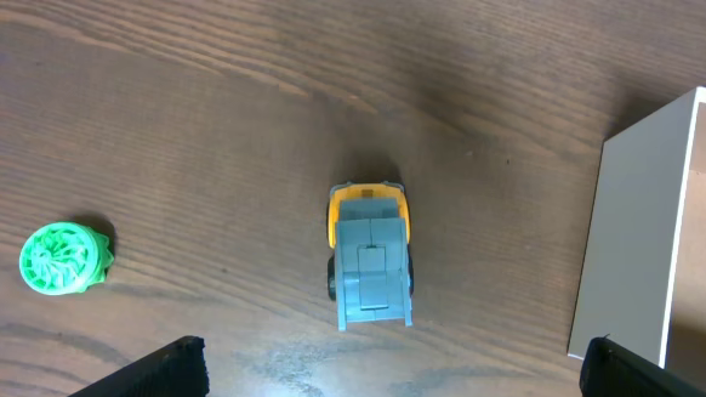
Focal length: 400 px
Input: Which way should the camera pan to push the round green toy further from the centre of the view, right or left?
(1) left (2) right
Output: (2) right
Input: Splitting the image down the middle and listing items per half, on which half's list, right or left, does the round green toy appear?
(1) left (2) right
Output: (1) left
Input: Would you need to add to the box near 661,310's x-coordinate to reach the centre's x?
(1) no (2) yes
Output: (1) no
